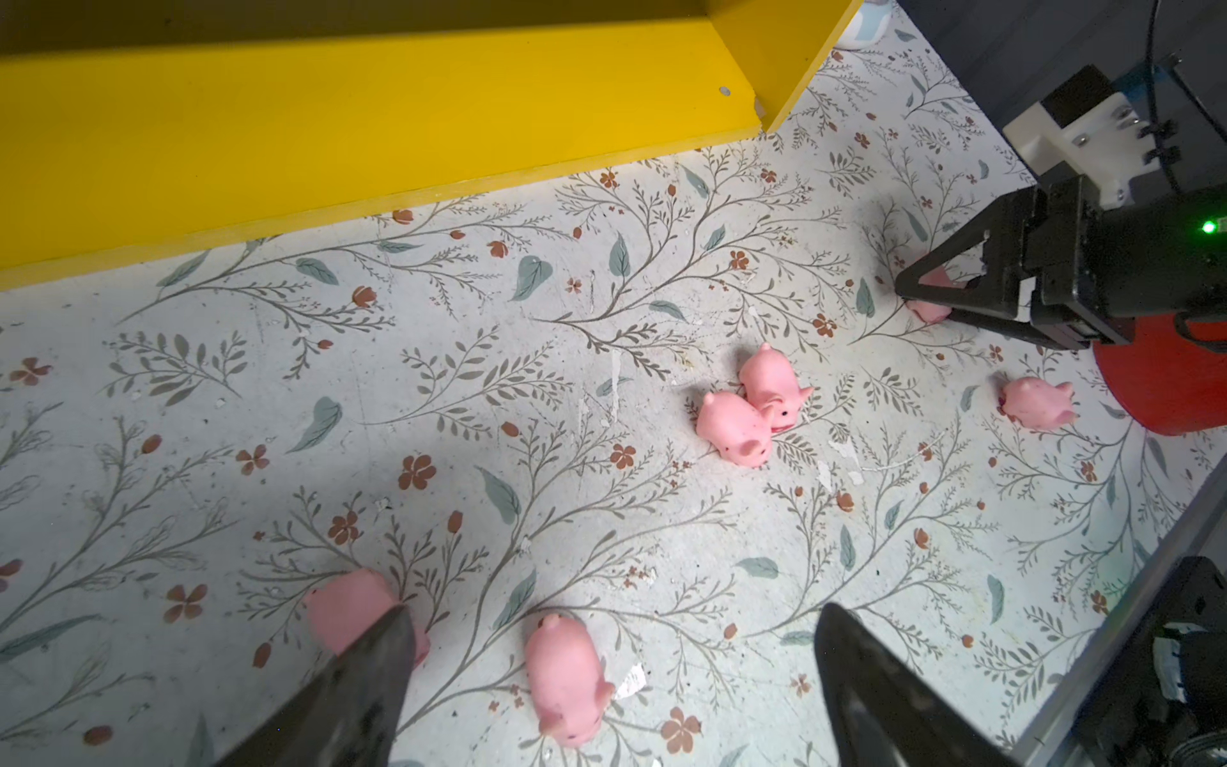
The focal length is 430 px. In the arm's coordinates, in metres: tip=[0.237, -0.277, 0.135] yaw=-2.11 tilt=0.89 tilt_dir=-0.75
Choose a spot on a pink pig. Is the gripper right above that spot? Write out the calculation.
Pink pig: at (572, 693)
Going straight down, the gripper lands at: (545, 605)
Error right in the picture ≈ 0.009 m
Error up in the picture ≈ -0.029 m
Picture right, in the arm's axes = (cos(yaw), sin(yaw)) = (cos(-2.11), sin(-2.11)) = (-0.513, -0.858)
Picture up, in the arm's axes = (-sin(yaw), cos(yaw)) = (0.858, -0.513)
Move = error right · picture right + error up · picture up = 0.009 · (-0.513, -0.858) + (-0.029) · (0.858, -0.513) = (-0.029, 0.007) m
Goal = tip + move = (0.237, -0.277) + (-0.029, 0.007) = (0.208, -0.270) m
Distance to move = √((-0.029)² + 0.007²) = 0.030 m
Lined up (within 0.02 m)? 0.030 ≥ 0.02, so no
